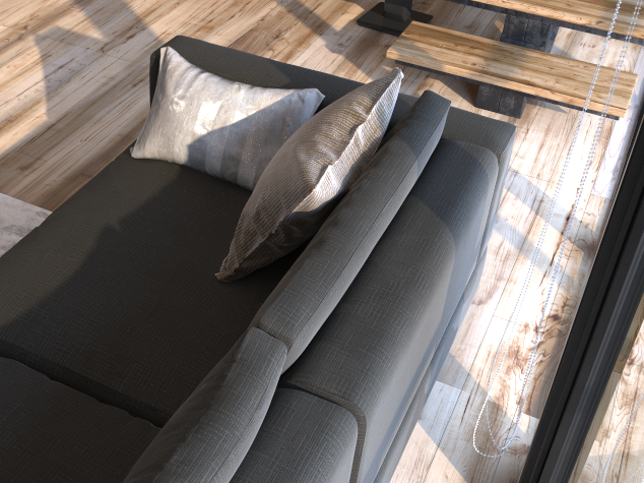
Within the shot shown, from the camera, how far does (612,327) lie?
149 cm

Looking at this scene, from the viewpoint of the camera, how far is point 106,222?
7.05 feet

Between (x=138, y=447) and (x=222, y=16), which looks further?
(x=222, y=16)

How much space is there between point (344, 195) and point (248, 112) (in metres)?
0.47

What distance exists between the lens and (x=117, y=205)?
2.20 metres

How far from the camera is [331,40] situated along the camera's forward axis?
3.86 m

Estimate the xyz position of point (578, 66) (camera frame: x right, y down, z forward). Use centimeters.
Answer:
(96, -66, 343)

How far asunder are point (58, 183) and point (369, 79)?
4.44 feet

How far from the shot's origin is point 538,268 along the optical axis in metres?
2.76

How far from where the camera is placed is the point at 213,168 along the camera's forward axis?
7.50 feet

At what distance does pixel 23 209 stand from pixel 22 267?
80cm

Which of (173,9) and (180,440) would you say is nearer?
(180,440)

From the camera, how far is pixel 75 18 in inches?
151

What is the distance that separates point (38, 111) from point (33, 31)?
0.67 m

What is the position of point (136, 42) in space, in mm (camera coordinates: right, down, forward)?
(-779, -838, 3713)

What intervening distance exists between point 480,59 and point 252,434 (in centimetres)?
237

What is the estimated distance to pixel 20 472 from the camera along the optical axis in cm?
159

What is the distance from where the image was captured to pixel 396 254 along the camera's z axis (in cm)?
183

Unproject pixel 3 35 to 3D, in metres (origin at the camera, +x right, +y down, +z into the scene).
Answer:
(-1.34, -0.87, 3.67)

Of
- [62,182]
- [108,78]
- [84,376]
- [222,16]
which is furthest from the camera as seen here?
[222,16]

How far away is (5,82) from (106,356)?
6.24ft

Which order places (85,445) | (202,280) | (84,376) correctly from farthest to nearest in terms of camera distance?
(202,280)
(84,376)
(85,445)

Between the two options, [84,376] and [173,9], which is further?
[173,9]
